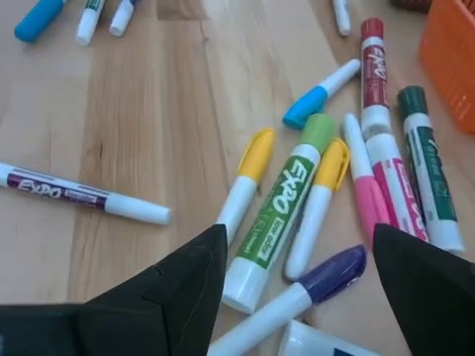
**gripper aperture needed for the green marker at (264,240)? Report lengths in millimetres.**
roughly 17 millimetres

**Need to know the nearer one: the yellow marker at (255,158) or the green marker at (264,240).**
the green marker

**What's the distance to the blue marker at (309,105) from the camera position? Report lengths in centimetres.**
It's roughly 20.3 centimetres from the lens.

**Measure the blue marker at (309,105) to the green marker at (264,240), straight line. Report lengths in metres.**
Looks like 0.098 metres.

